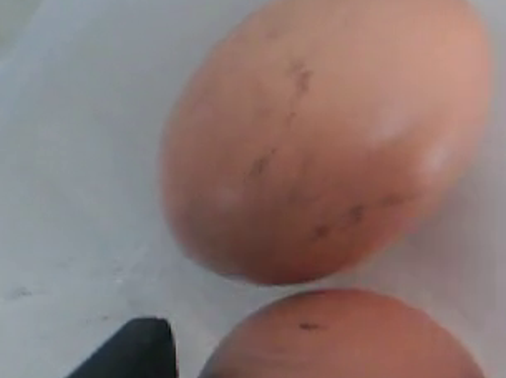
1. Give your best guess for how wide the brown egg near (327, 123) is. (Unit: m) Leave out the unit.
0.055
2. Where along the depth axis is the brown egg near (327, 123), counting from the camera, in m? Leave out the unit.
0.109
